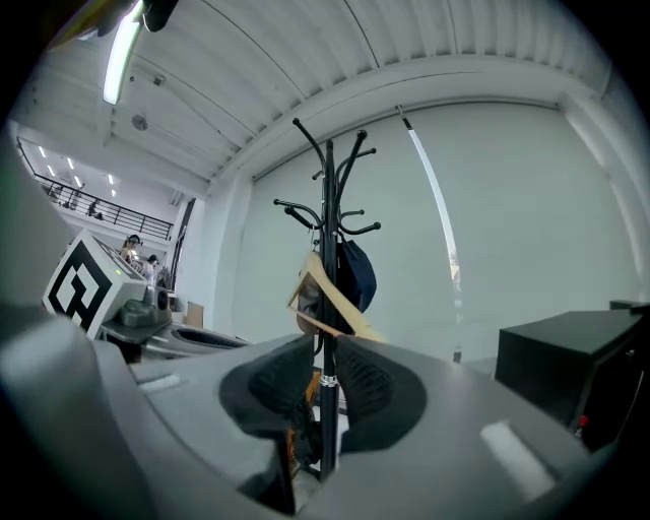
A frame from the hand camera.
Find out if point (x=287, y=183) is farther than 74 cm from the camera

Yes.

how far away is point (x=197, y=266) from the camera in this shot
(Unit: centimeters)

167.3 cm from the camera.

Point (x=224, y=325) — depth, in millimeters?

Around 1264 mm.

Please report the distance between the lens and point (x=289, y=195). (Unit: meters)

Around 1.274 m.

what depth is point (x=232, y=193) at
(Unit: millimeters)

The depth is 1514 mm.

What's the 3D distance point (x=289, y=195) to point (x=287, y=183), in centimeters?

Roughly 17.0 cm in a straight line.

